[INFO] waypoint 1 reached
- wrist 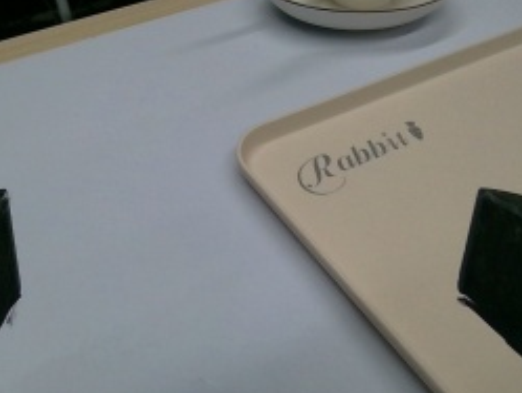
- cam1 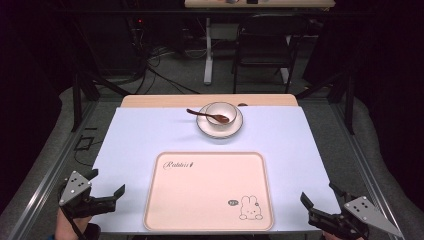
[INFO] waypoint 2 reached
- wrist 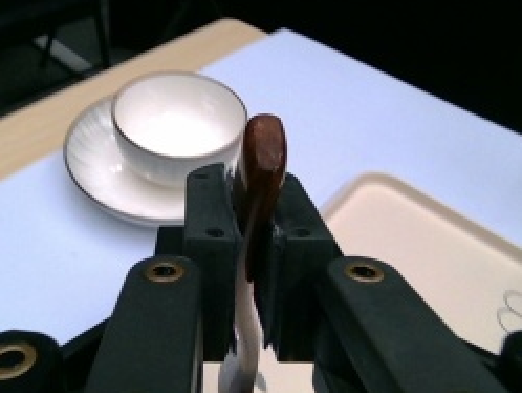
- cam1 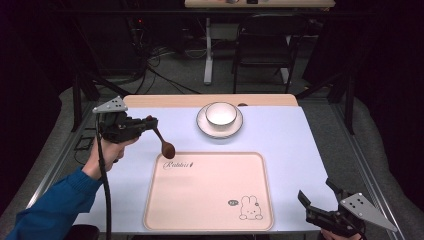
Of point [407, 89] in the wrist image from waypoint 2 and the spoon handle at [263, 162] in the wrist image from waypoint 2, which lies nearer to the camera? That's the spoon handle at [263, 162] in the wrist image from waypoint 2.
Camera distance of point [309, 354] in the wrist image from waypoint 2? It's roughly 3.5in from the lens.
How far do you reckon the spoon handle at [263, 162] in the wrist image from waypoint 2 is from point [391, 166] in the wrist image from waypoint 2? Best guess: 17.4in.
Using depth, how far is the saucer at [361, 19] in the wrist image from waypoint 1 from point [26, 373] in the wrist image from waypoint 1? I'd say 14.3in.
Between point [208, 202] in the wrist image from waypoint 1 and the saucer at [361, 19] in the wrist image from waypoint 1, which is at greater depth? The more distant is the saucer at [361, 19] in the wrist image from waypoint 1.
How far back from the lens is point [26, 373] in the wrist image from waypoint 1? Around 7.7in.
